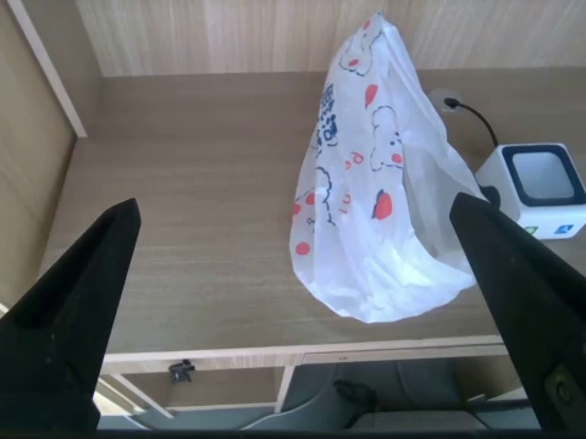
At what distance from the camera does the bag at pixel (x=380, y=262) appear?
I'd say 38.8 cm.
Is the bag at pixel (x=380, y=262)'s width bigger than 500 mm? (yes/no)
No.
